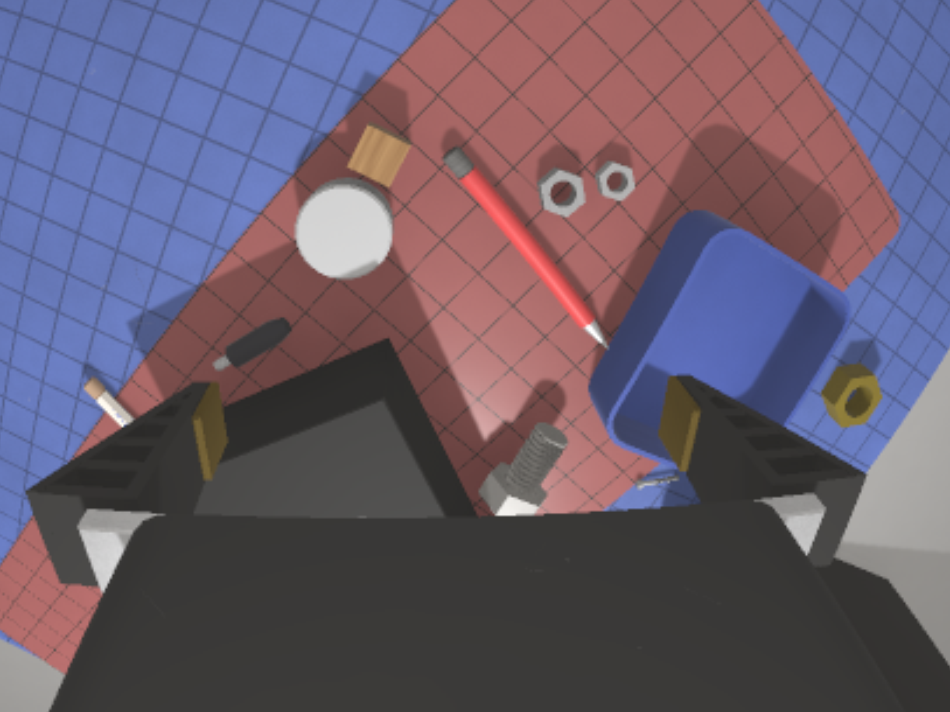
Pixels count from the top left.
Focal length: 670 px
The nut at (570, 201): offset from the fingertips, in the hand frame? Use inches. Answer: 2.6 inches right, 0.8 inches up and 6.1 inches forward from the fingertips.
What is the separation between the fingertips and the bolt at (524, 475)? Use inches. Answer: About 7.4 inches straight-line.
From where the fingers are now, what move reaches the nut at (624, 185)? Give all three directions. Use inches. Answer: Roughly 3.6 inches right, 1.1 inches up and 6.2 inches forward.
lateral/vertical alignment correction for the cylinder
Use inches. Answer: Jog 1.4 inches left and 0.4 inches up.
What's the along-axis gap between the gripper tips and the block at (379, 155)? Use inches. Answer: Approx. 5.6 inches.
